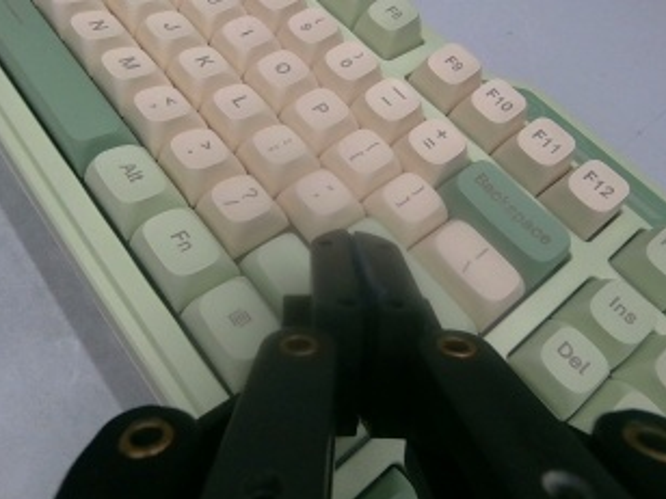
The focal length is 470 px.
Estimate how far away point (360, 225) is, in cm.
12.0
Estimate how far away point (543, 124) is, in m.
0.138
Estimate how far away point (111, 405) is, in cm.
11.5
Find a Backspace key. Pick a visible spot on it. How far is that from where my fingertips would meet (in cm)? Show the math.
Where the fingertips would meet: pixel (347, 286), depth ~ 11.2 cm
Backspace key: pixel (515, 217), depth ~ 12.4 cm
Ahead = object depth - fingertip depth = 12.4 - 11.2 = 1.2 cm
Right of the fingertips ~ 4.6 cm
Down from the fingertips ~ -1.8 cm
Total distance = sqrt(ahead**2 + right**2 + down**2) = sqrt(1.2**2 + 4.6**2 + (-1.8)**2) = 5.1 cm
